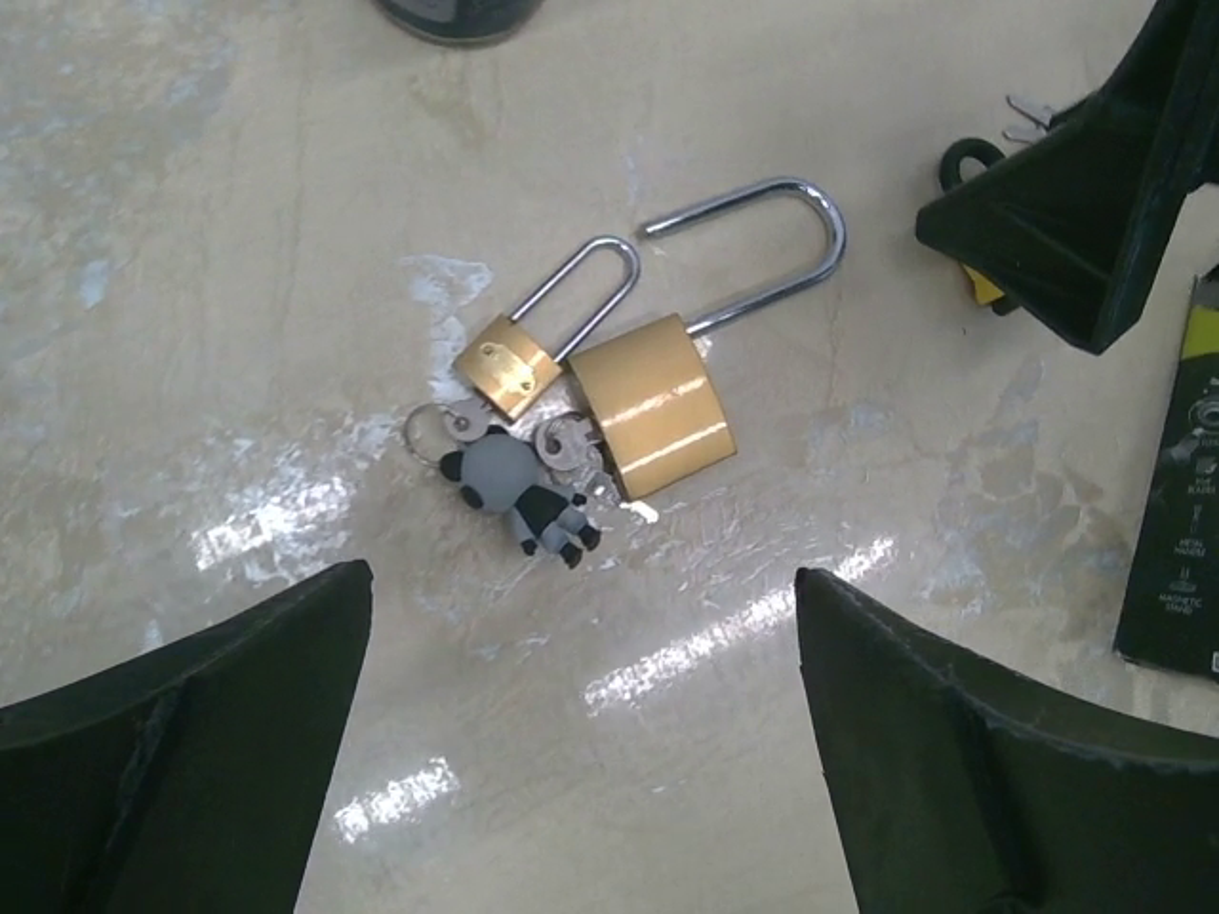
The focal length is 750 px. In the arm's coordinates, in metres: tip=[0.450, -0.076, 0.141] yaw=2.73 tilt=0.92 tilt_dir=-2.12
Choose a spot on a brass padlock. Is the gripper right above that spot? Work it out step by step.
Brass padlock: at (505, 362)
Going straight down, the gripper lands at: (539, 556)
Offset right in the image ~ -0.011 m
Offset up in the image ~ 0.066 m
Image right, in the arm's axes = (cos(yaw), sin(yaw)) = (cos(2.73), sin(2.73)) = (-0.916, 0.400)
Image up, in the arm's axes = (-sin(yaw), cos(yaw)) = (-0.400, -0.916)
Move = offset right * image right + offset up * image up = -0.011 * (-0.916, 0.400) + 0.066 * (-0.400, -0.916) = (-0.016, -0.065) m
New position = tip + move = (0.450, -0.076) + (-0.016, -0.065) = (0.434, -0.141) m
Length of the move = sqrt((-0.016)**2 + (-0.065)**2) = 0.067 m
Lined up (within 0.02 m)? 0.067 >= 0.02, so no
